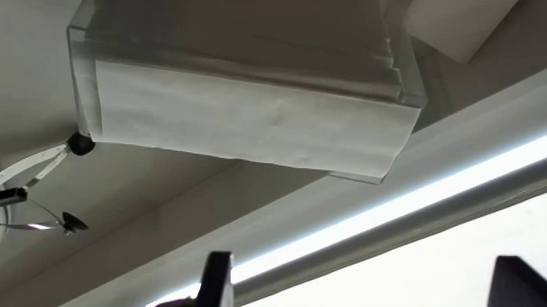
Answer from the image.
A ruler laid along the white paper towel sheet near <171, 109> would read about 9 inches.
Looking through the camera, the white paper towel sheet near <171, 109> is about 14 inches away.
